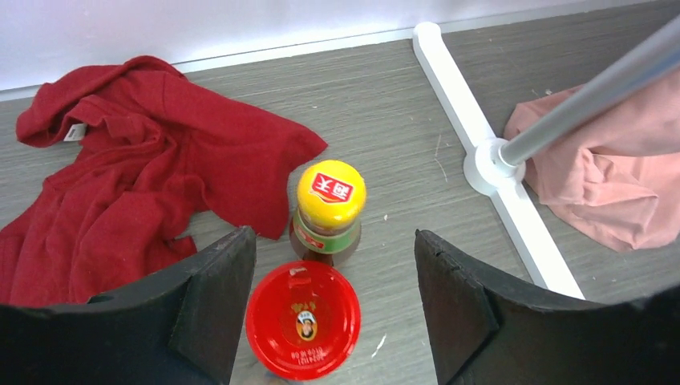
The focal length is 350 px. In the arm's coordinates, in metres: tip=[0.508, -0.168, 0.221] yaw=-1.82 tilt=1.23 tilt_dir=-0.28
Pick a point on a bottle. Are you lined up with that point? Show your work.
Bottle: at (324, 232)
Where the gripper would land if lowered straight down: (327, 260)
Error right in the picture ≈ -0.003 m
Error up in the picture ≈ 0.008 m
Picture right, in the arm's axes = (cos(yaw), sin(yaw)) = (cos(-1.82), sin(-1.82)) = (-0.247, -0.969)
Picture up, in the arm's axes = (-sin(yaw), cos(yaw)) = (0.969, -0.247)
Move = error right · picture right + error up · picture up = -0.003 · (-0.247, -0.969) + 0.008 · (0.969, -0.247) = (0.008, 0.001) m
Goal = tip + move = (0.508, -0.168) + (0.008, 0.001) = (0.516, -0.167) m
Distance to move = √(0.008² + 0.001²) = 0.008 m
Lined up (within 0.02 m)? 0.008 < 0.02, so yes
